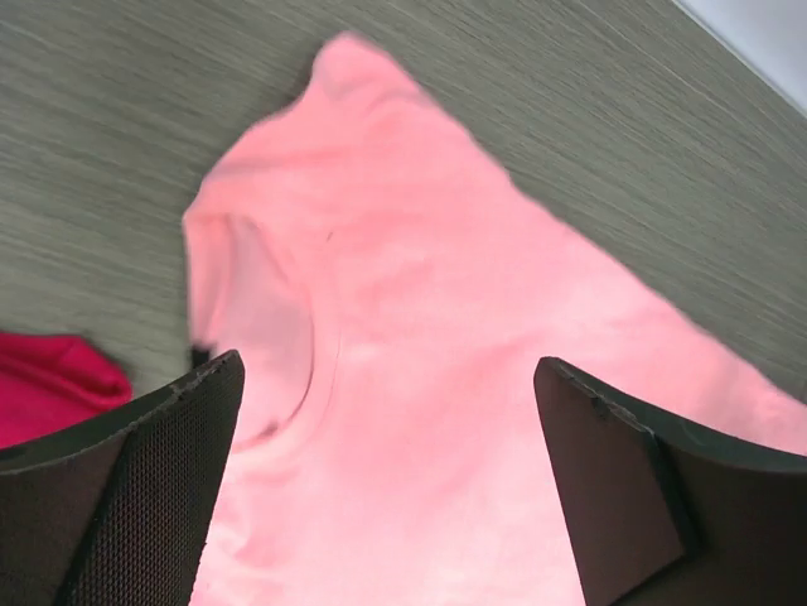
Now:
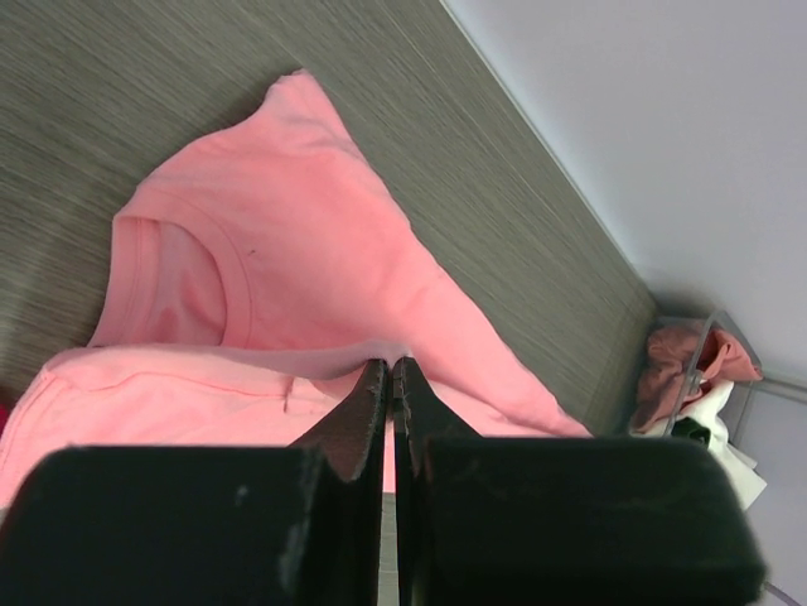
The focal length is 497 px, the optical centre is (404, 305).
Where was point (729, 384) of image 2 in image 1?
out of view
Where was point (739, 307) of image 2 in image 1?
out of view
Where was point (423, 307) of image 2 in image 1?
[554, 247]
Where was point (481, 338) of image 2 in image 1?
[638, 279]
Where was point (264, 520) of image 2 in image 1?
on the gripper
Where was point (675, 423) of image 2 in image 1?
out of view
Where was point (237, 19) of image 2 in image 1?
out of view
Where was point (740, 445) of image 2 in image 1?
out of view
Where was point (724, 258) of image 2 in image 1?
out of view
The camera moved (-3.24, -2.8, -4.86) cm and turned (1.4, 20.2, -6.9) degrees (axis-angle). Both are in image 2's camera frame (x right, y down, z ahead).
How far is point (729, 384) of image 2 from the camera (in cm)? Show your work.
Match in image 1: out of view, so can't triangulate
Estimated depth ≈ 73.1 cm
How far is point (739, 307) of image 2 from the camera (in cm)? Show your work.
Match in image 1: out of view, so can't triangulate
Estimated depth ≈ 62.5 cm
